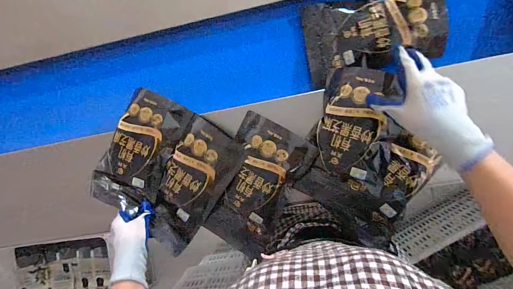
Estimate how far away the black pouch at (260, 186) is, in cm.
53.1
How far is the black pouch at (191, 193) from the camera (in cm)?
53.4
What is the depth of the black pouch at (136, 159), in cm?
55.0
